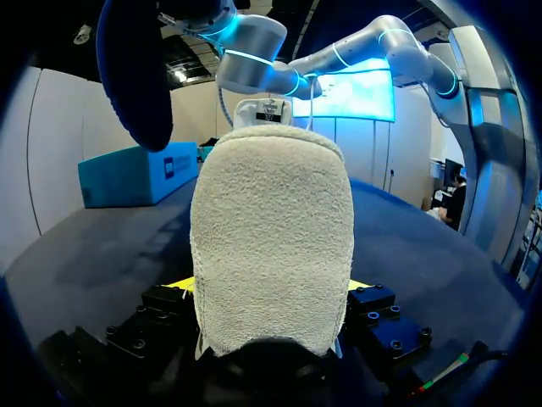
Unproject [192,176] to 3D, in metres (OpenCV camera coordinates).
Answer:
(-0.288, -0.116, 0.623)

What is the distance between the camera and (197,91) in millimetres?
2062

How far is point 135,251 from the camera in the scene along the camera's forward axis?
18.4cm

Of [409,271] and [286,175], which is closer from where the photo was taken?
[286,175]

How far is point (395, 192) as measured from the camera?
2097 mm

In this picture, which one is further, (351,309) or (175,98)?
(175,98)

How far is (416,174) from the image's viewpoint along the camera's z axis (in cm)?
194.9

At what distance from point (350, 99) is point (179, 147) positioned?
155.9cm

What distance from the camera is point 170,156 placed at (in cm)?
42.6

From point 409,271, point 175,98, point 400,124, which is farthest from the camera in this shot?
point 175,98

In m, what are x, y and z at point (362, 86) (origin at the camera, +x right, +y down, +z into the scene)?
(0.848, -1.106, 1.202)

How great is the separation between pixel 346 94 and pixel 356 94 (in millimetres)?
93

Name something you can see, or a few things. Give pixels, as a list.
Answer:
- insole (135, 76)

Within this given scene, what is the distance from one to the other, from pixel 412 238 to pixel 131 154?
56.4 cm

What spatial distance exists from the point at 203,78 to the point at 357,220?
213.98 inches

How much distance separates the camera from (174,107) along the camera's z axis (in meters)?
2.15

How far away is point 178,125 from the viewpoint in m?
2.23

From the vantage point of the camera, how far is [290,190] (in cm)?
4.9
